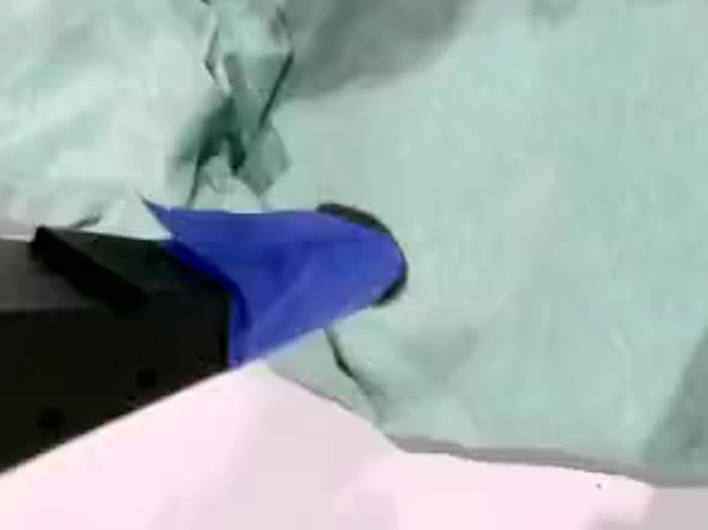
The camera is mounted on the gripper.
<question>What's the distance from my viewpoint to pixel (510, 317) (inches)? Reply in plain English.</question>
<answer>Along the camera's viewing axis, pixel (510, 317) is 6.1 inches out.</answer>
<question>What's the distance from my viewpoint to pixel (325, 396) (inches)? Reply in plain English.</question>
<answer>Along the camera's viewing axis, pixel (325, 396) is 7.3 inches out.</answer>
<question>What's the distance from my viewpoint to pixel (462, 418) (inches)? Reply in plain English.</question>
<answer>Along the camera's viewing axis, pixel (462, 418) is 6.5 inches out.</answer>
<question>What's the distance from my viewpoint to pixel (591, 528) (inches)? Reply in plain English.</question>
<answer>Along the camera's viewing axis, pixel (591, 528) is 5.8 inches out.</answer>
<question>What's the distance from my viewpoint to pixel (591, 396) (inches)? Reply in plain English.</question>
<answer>Along the camera's viewing axis, pixel (591, 396) is 5.8 inches out.</answer>
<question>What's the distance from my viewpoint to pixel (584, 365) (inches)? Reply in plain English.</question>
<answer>Along the camera's viewing axis, pixel (584, 365) is 5.9 inches out.</answer>
